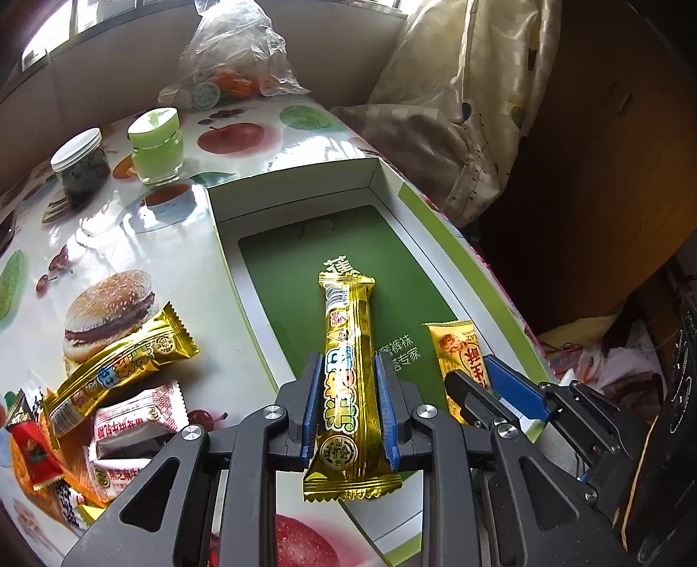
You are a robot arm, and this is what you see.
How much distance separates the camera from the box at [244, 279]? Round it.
0.16 m or so.
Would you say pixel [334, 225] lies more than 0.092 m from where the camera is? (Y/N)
Y
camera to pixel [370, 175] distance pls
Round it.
It's roughly 0.23 m from the lens.
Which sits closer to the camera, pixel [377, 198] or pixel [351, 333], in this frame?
Pixel [351, 333] is the nearer one.
